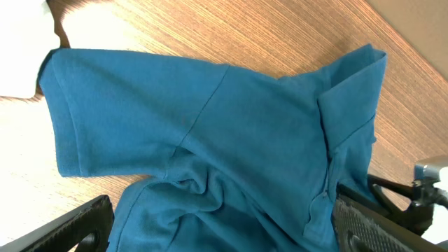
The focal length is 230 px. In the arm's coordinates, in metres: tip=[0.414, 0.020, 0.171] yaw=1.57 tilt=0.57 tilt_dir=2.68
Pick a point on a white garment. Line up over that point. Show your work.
White garment: pixel (29, 40)
Where the gripper would land: (182, 163)
Offset right in the image ≈ -0.153 m
Offset up in the image ≈ 0.124 m
Image right, in the arm's axes = (cos(yaw), sin(yaw)) = (cos(1.57), sin(1.57)) = (0.001, 1.000)
Image up, in the arm's axes = (-sin(yaw), cos(yaw)) = (-1.000, 0.001)
Move = offset right × image right + offset up × image up = -0.153 × (0.001, 1.000) + 0.124 × (-1.000, 0.001) = (-0.124, -0.153) m
Target = tip + move = (0.414, 0.020) + (-0.124, -0.153) = (0.290, -0.133) m
Length of the move = √((-0.124)² + (-0.153)²) = 0.197 m
Lined up before moving (within 0.02 m)? 0.197 ≥ 0.02, so no
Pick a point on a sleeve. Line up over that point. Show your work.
Sleeve: pixel (127, 97)
Where the gripper would land: (182, 163)
Offset right in the image ≈ -0.060 m
Offset up in the image ≈ 0.071 m
Image right, in the arm's axes = (cos(yaw), sin(yaw)) = (cos(1.57), sin(1.57)) = (0.001, 1.000)
Image up, in the arm's axes = (-sin(yaw), cos(yaw)) = (-1.000, 0.001)
Move = offset right × image right + offset up × image up = -0.060 × (0.001, 1.000) + 0.071 × (-1.000, 0.001) = (-0.071, -0.060) m
Target = tip + move = (0.414, 0.020) + (-0.071, -0.060) = (0.343, -0.040) m
Length of the move = √((-0.071)² + (-0.060)²) = 0.093 m
Lined up before moving (within 0.02 m)? 0.093 ≥ 0.02, so no
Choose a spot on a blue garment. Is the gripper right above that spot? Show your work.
Blue garment: pixel (248, 141)
Where the gripper would land: (182, 163)
Offset right in the image ≈ 0.081 m
Offset up in the image ≈ 0.026 m
Image right, in the arm's axes = (cos(yaw), sin(yaw)) = (cos(1.57), sin(1.57)) = (0.001, 1.000)
Image up, in the arm's axes = (-sin(yaw), cos(yaw)) = (-1.000, 0.001)
Move = offset right × image right + offset up × image up = 0.081 × (0.001, 1.000) + 0.026 × (-1.000, 0.001) = (-0.026, 0.081) m
Target = tip + move = (0.414, 0.020) + (-0.026, 0.081) = (0.388, 0.101) m
Length of the move = √((-0.026)² + 0.081²) = 0.085 m
Lined up (within 0.02 m)? 0.085 ≥ 0.02, so no
